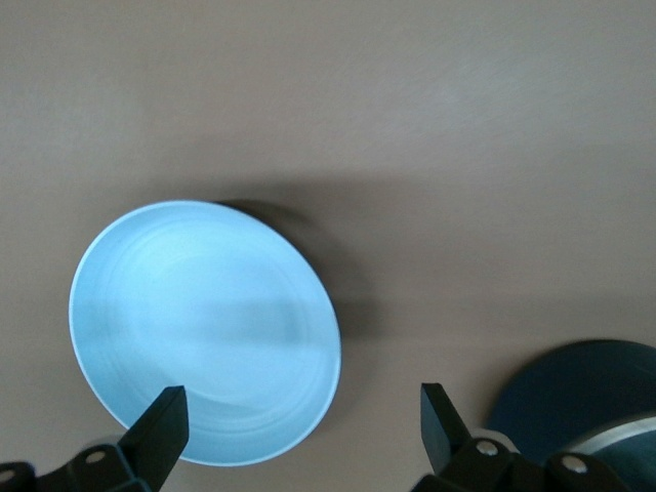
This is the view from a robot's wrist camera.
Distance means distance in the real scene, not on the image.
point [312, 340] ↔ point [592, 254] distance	19.4 cm
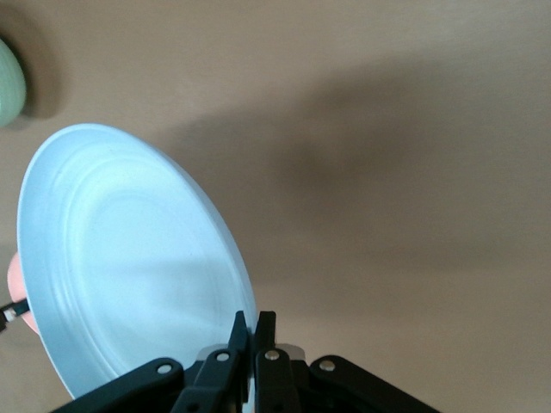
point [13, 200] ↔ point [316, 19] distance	55.5 cm
